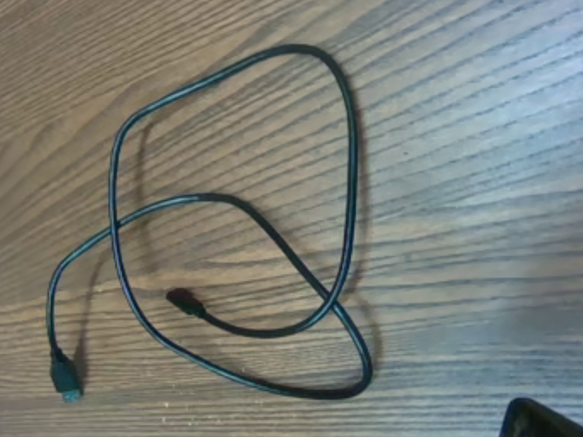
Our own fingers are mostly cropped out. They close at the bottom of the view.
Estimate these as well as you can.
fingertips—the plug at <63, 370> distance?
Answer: about 31.1 cm
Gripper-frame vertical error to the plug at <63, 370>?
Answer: down 17.6 cm
